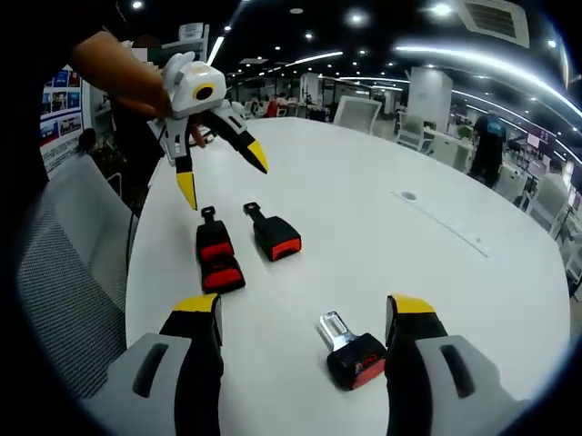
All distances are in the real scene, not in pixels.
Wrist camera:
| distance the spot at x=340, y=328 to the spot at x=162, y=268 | 256 mm. |
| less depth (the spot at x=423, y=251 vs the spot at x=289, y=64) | The spot at x=423, y=251. |
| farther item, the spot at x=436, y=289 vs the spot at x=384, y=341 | The spot at x=436, y=289. |
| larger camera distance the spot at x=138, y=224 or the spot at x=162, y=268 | The spot at x=138, y=224. |
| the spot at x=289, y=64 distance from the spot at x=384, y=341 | 6991 mm. |
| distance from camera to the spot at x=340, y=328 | 172 mm. |
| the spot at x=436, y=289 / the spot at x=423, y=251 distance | 81 mm. |
